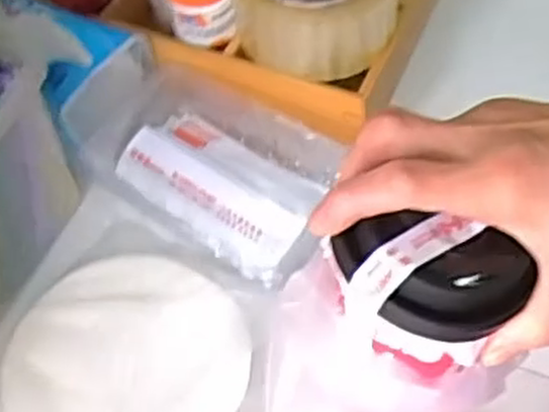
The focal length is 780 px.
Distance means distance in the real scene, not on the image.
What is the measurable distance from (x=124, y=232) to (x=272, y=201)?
0.105 meters

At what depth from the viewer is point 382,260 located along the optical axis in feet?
0.973

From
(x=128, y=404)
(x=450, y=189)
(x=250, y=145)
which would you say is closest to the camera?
(x=450, y=189)

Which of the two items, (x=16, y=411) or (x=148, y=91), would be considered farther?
(x=148, y=91)

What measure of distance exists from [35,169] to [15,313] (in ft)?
0.307

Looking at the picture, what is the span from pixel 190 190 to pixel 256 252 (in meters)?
0.069

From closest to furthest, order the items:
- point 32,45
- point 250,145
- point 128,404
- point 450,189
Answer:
point 450,189 → point 128,404 → point 32,45 → point 250,145

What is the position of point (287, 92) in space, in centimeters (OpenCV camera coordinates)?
(1.0, -8.3, 57.1)

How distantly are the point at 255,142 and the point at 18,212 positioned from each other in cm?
17.5

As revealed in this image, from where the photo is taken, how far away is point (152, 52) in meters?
0.581

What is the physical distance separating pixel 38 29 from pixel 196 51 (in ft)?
0.365

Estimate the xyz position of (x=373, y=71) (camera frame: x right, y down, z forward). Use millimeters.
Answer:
(72, -97, 560)

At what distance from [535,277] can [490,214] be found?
0.031 meters

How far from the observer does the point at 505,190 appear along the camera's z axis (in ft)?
0.960

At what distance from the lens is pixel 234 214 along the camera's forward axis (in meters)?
0.540

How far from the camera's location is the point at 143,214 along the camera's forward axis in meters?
0.558

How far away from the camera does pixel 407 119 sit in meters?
0.319

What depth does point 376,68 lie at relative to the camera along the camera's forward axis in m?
0.560

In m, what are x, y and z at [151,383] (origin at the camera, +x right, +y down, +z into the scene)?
(-0.072, 0.104, 0.478)

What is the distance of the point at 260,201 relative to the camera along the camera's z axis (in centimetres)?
53.9

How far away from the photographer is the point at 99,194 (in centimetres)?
56.3

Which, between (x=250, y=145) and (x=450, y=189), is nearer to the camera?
(x=450, y=189)

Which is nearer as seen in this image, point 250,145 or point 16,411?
point 16,411
